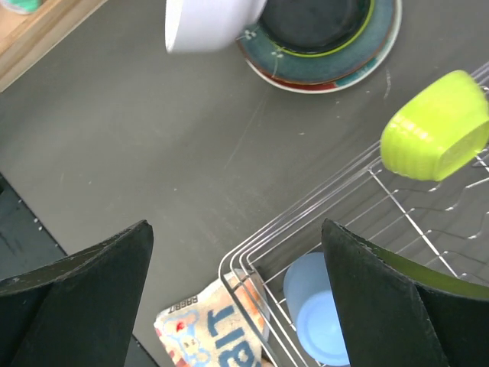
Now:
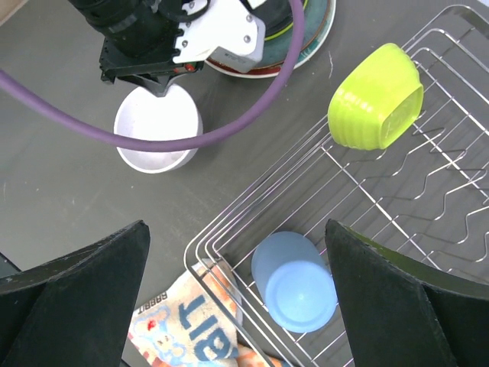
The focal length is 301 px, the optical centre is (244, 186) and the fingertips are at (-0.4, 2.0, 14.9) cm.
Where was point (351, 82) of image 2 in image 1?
[411, 108]
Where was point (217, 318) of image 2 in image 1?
[244, 331]
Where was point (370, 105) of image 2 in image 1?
[430, 135]
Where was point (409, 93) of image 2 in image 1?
[475, 126]
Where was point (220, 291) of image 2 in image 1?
[250, 305]
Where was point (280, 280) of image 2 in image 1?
[313, 307]
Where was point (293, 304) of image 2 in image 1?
[324, 334]
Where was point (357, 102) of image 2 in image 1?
[415, 130]
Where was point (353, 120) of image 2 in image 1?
[408, 148]
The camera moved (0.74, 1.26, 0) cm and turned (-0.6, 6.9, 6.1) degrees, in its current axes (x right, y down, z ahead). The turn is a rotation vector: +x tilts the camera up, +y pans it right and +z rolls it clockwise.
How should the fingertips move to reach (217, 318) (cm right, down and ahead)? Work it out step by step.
Match in image 1: (244, 331)
Lens distortion: small
With the camera's turn undone = (244, 331) rotated by (0.6, -6.9, -6.1) degrees = (223, 329)
Parallax in y = 329 − 318 = 11 px
Pixels from centre = 329 − 186 = 143 px
Depth = (focal length × move down − pixels from centre × move ahead) / parallax = (301 × 1.26 − 143 × 0) / 11 = (379.26 − 0) / 11 = 379.26 / 11 = 34.5 cm
Right of the camera ≈ -3.1 cm
Down from the camera ≈ 15.3 cm
Offset = (right, down, depth) − fingertips = (-3.1, 15.3, 34.5) − (-0.4, 2.0, 14.9) = (-2.7, 13.3, 19.6) cm
Would the fingertips close on that exact spot? no
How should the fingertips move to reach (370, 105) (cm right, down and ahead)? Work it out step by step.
Match in image 1: (430, 135)
Lens distortion: small
With the camera's turn undone = (430, 135) rotated by (0.6, -6.9, -6.1) degrees = (377, 119)
Parallax in y = 119 − 105 = 14 px
Pixels from centre = 119 − 186 = -67 px
Depth = (focal length × move down − pixels from centre × move ahead) / parallax = (301 × 1.26 − (-67) × 0) / 14 = (379.26 − 0) / 14 = 379.26 / 14 = 27.1 cm
Right of the camera ≈ 11.5 cm
Down from the camera ≈ -7.4 cm
Offset = (right, down, depth) − fingertips = (11.5, -7.4, 27.1) − (-0.4, 2.0, 14.9) = (11.9, -9.4, 12.2) cm
Would the fingertips close on that exact spot? no
